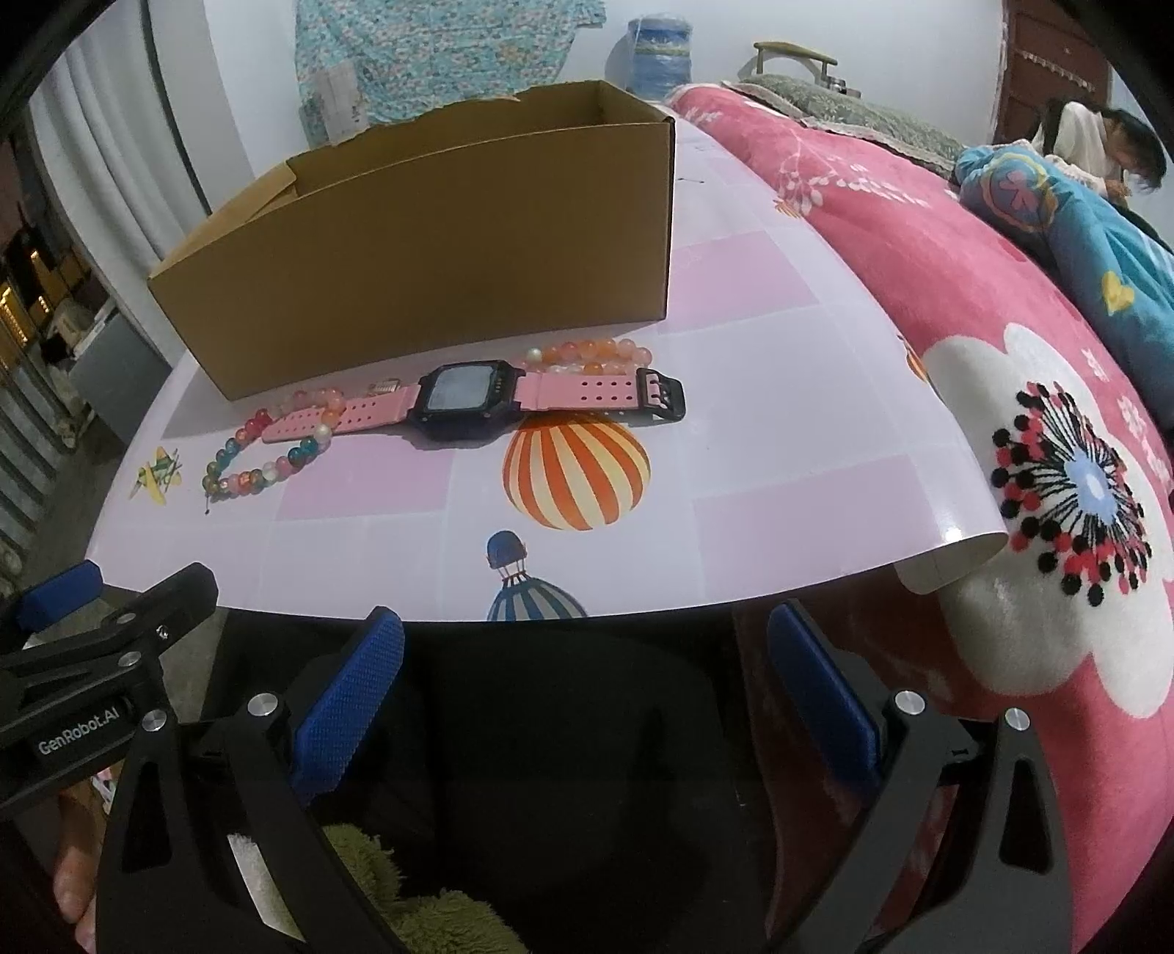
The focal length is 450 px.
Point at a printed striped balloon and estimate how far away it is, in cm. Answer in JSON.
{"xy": [572, 472], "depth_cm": 18.5}
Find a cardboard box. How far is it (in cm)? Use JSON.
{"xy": [478, 220], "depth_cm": 17.4}
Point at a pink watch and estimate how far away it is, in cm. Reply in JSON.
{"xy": [475, 398], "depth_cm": 19.3}
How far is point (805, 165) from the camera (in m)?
0.327
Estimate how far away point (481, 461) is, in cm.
19.3
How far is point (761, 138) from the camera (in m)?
0.387
